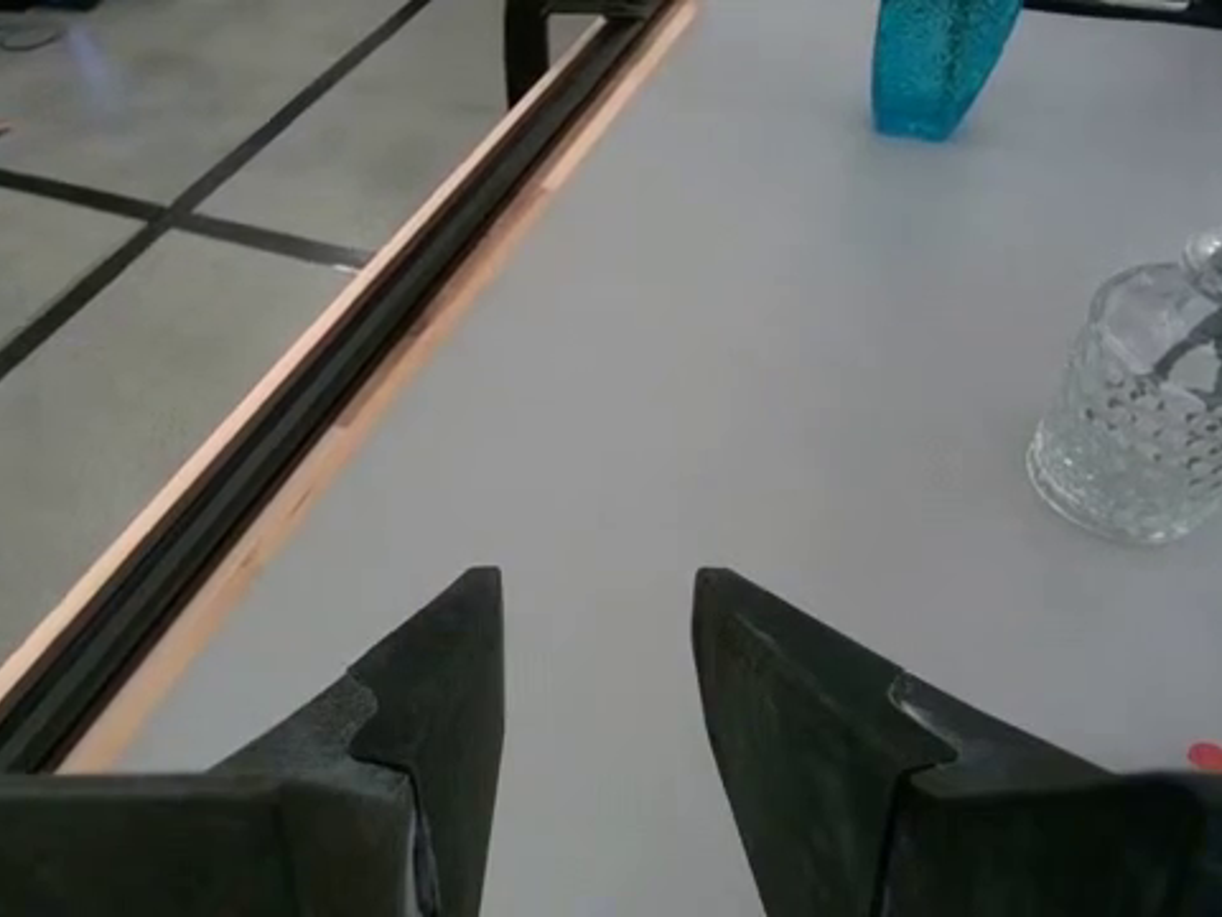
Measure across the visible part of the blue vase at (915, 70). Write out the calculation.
Physical span ≈ 6.4 cm
Edge pixels: (874, 70), (991, 70)
Span in pixels = 991 - 874 = 117 px
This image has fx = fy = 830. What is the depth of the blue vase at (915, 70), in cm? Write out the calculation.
Distance from the camera = focal length · physical span / span in pixels = 830 · 6.4 / 117 = 45.4 cm
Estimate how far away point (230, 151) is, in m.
2.265
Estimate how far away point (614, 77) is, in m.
0.552
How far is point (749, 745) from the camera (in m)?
0.085
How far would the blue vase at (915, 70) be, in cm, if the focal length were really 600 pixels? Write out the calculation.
Distance from the camera = focal length · physical span / span in pixels = 600 · 6.4 / 117 = 32.8 cm
